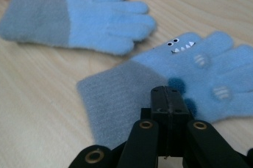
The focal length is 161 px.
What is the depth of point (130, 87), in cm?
10.3
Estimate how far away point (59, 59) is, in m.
0.140
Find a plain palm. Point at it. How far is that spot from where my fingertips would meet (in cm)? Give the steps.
Where the fingertips would meet: at (160, 96), depth: about 11.2 cm
Plain palm: at (83, 21), depth: about 14.1 cm
Forward = object depth - fingertip depth = 14.1 - 11.2 = 2.9 cm
Right of the fingertips: about -6.6 cm
Down from the fingertips: about -6.5 cm
Distance = sqrt(forward^2 + right^2 + down^2) = sqrt(2.9^2 + (-6.6)^2 + (-6.5)^2) = 9.7 cm
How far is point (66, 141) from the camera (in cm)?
11.2
